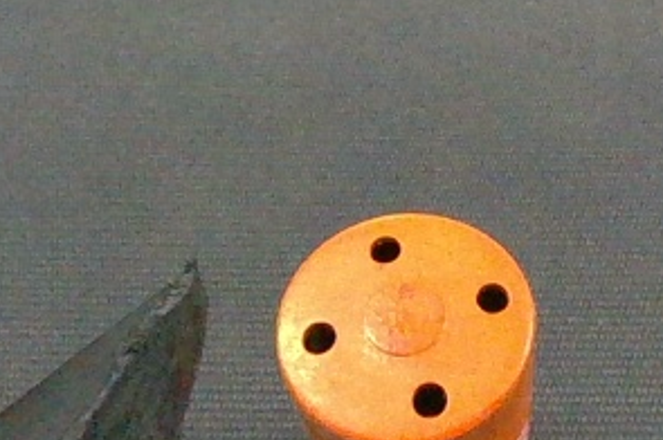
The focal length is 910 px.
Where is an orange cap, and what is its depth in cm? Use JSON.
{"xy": [407, 319], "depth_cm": 15.5}
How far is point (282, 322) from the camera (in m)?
0.154
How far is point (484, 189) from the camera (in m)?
0.276
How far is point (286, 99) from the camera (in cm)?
30.5
